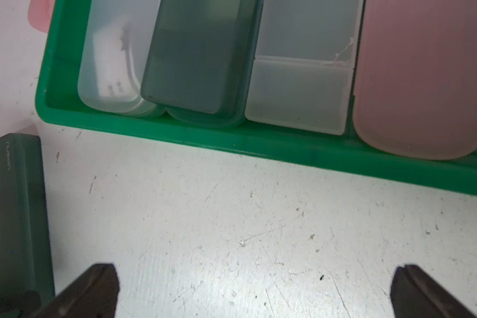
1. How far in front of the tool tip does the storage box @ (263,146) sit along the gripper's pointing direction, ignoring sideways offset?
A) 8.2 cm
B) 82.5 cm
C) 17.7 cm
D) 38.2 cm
A
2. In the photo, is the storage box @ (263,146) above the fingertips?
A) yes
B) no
A
